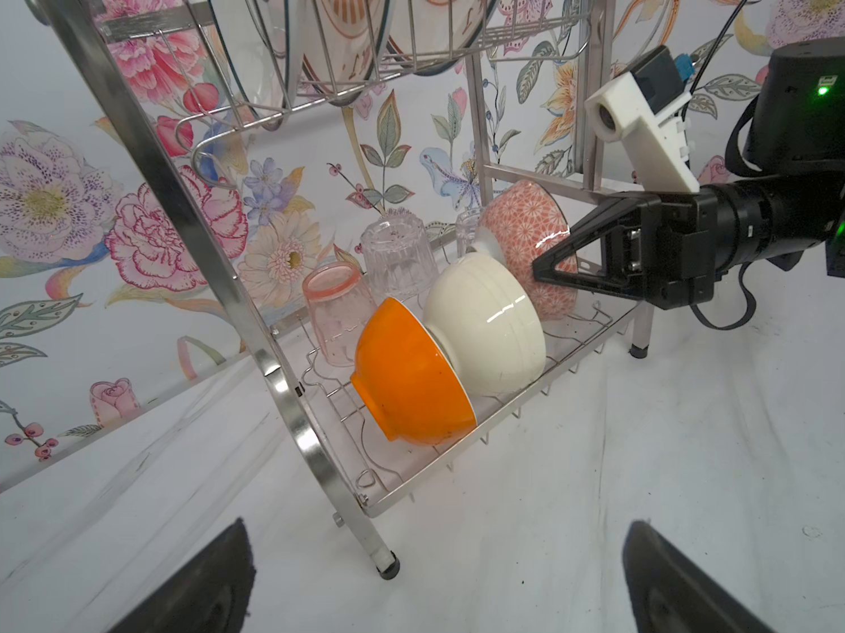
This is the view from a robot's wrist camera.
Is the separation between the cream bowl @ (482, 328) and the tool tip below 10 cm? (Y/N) N
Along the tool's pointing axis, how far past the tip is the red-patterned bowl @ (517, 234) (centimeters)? Still 22.3 cm.
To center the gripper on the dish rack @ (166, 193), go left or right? Left, that's it.
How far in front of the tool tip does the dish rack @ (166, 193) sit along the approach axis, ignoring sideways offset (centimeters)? Around 12.3 cm forward.
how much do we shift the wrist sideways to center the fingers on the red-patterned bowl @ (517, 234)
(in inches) Probably 2.5 in to the right.
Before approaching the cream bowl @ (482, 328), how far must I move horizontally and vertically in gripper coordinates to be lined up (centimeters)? Shift 3.5 cm to the right and 3.6 cm down.
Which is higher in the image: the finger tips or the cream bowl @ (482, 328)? In the image, the cream bowl @ (482, 328) appears higher than the finger tips.
